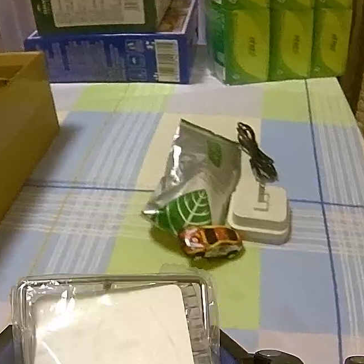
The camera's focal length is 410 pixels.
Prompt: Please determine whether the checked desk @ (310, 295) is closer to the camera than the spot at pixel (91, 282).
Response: nope

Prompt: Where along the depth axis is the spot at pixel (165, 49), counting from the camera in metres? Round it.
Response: 0.65

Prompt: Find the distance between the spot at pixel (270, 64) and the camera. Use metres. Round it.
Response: 0.68

